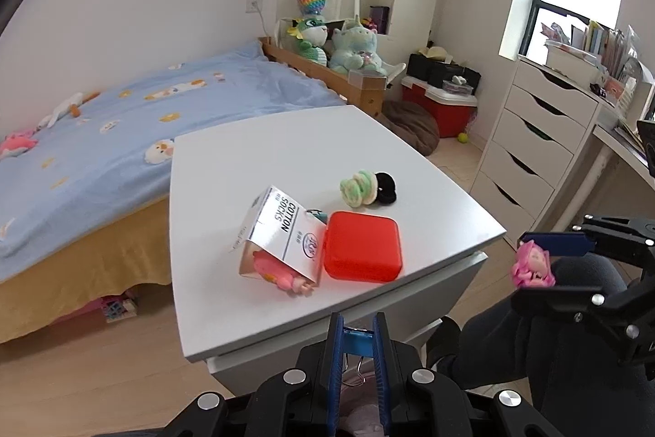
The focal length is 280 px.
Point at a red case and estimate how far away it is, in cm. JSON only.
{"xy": [360, 242], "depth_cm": 22.7}
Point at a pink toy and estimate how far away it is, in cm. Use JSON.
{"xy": [532, 269], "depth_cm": 14.8}
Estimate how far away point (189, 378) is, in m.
0.564
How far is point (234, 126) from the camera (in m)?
0.399
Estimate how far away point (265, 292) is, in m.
0.211
